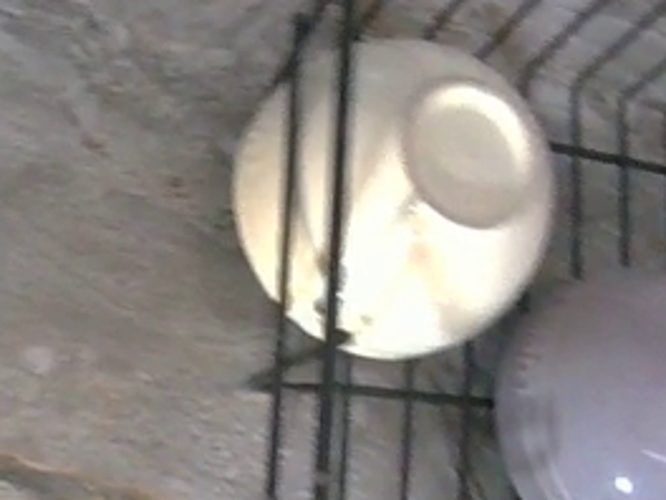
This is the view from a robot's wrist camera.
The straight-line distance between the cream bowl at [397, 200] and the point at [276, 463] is 4.1 inches.
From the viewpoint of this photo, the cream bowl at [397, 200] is 12.5 inches away.
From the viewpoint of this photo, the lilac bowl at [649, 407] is 13.6 inches away.
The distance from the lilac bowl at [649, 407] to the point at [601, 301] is 1.7 inches.
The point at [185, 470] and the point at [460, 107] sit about 6.2 inches from each other.
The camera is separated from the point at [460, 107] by 13.0 inches.
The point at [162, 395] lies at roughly 14.0 inches from the camera.
